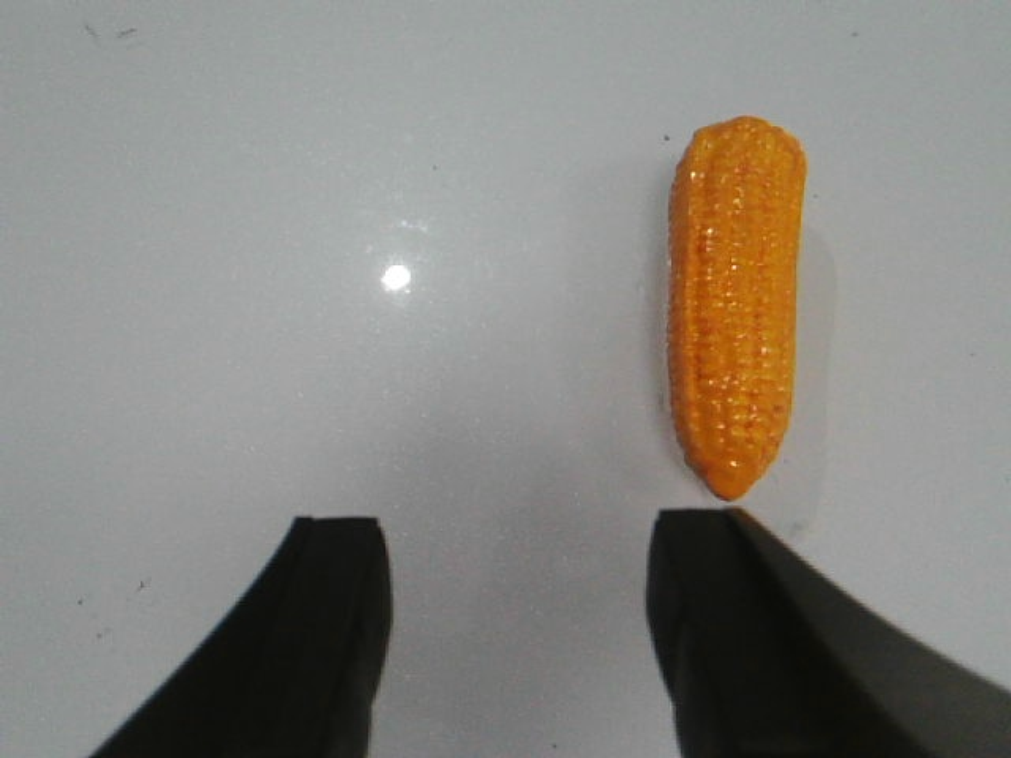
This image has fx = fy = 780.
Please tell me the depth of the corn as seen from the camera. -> approx. 27.0 cm
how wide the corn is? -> approx. 4.1 cm
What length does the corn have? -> approx. 13.5 cm
